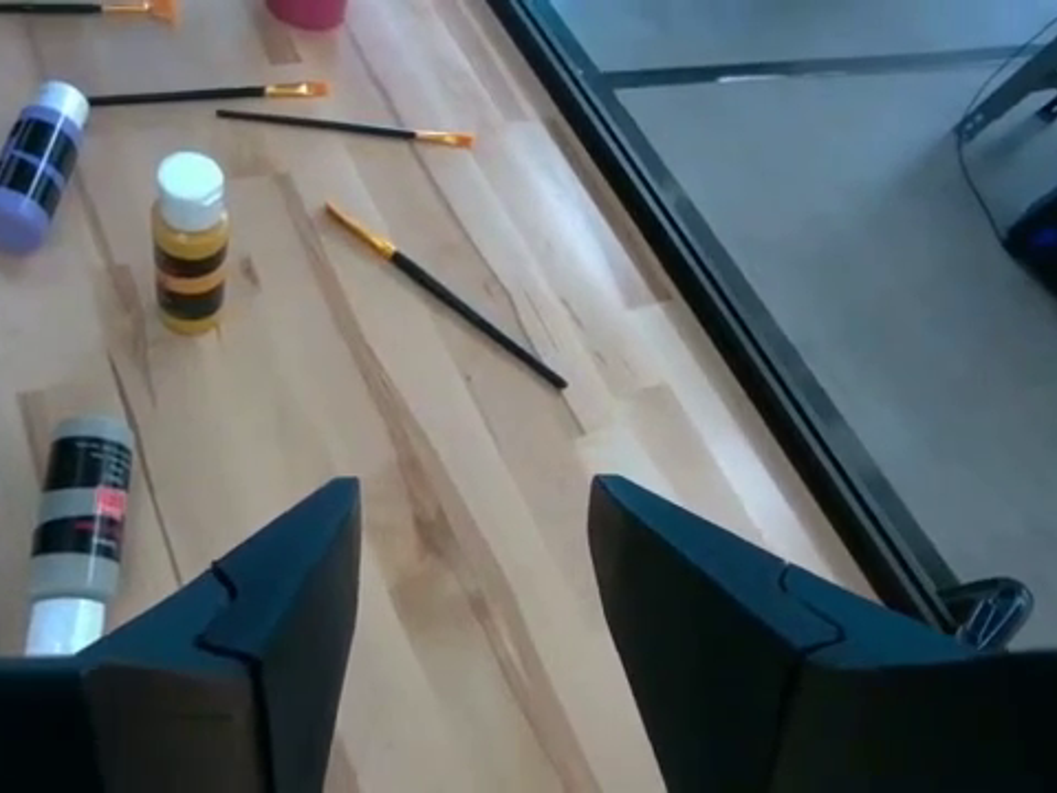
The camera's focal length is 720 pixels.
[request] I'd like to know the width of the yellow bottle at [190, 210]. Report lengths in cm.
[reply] 3.1
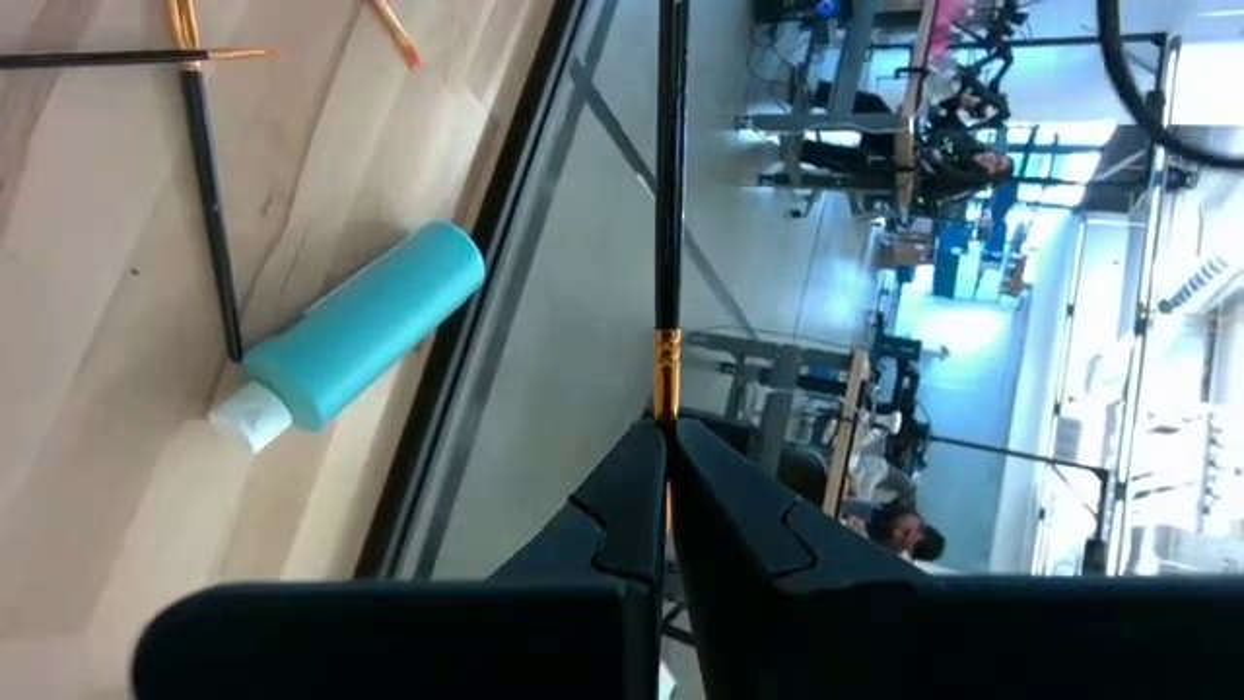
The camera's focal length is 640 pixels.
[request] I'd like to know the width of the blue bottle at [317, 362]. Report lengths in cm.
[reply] 4.8
